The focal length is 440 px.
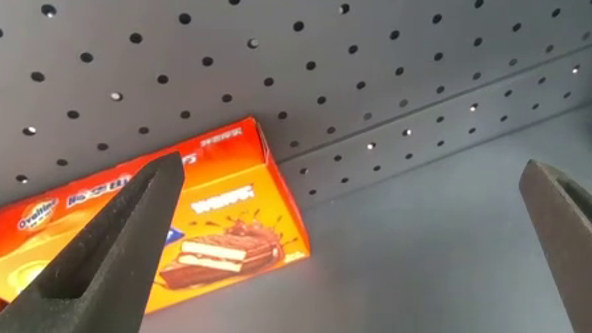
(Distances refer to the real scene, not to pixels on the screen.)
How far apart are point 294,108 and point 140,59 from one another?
0.282 ft

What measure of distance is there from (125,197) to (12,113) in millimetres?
149

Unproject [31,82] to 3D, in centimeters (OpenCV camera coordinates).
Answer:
(-12.0, -3.8, 20.6)

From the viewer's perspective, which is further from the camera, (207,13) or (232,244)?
(232,244)

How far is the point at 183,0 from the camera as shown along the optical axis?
0.20 m

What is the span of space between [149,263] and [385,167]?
0.752 ft

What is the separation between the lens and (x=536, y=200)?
0.11 m

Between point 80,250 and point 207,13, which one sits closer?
point 80,250

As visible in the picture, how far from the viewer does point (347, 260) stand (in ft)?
0.94

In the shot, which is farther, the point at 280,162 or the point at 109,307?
the point at 280,162

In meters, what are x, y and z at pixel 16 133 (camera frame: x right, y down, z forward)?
(-0.137, -0.016, 0.221)

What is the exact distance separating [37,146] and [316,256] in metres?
0.17

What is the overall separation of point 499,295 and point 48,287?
0.24m

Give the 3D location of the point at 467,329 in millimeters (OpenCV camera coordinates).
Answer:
(100, 95, 242)

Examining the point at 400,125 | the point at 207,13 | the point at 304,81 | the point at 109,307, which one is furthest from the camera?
the point at 400,125

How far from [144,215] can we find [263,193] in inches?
5.31

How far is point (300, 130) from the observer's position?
0.875 feet

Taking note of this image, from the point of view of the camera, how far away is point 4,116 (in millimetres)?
214

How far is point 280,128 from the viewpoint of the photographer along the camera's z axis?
0.26 m

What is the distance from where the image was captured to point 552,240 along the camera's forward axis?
105 mm

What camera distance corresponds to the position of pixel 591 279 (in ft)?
0.29

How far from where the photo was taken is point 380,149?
0.30 metres

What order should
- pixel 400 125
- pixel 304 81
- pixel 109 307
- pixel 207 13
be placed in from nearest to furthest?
pixel 109 307 → pixel 207 13 → pixel 304 81 → pixel 400 125
